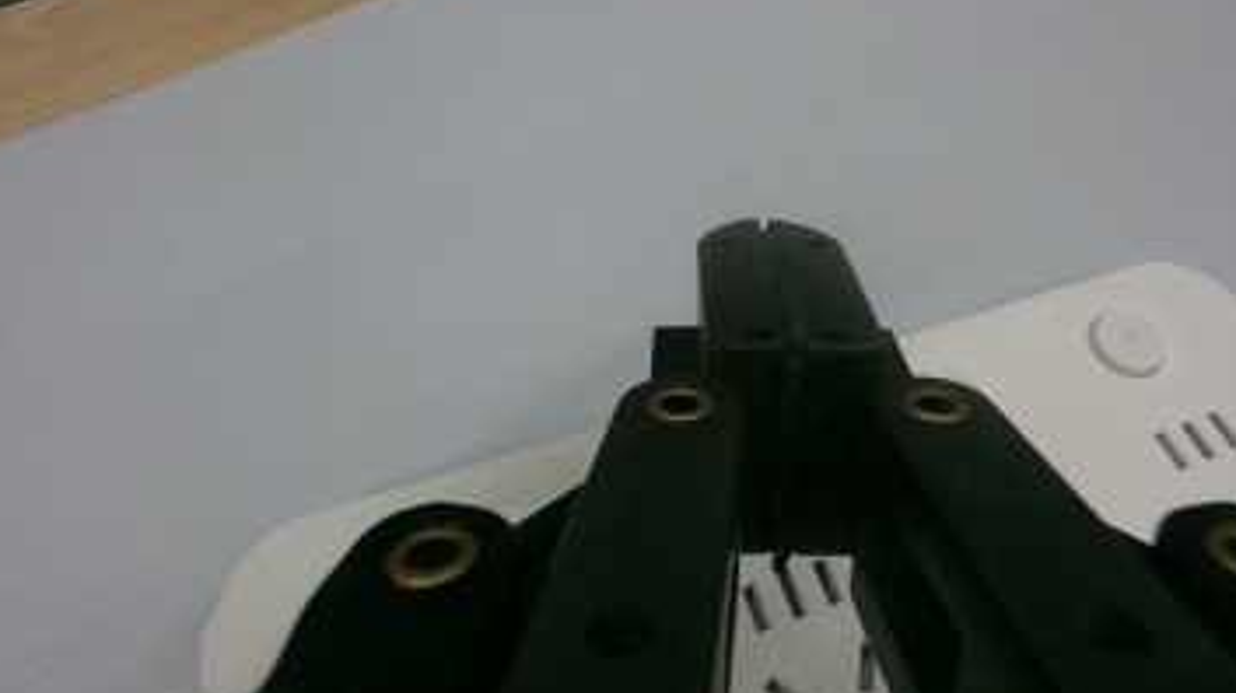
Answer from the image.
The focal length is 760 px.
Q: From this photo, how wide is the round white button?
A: approx. 16 mm
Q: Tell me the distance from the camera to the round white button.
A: approx. 154 mm
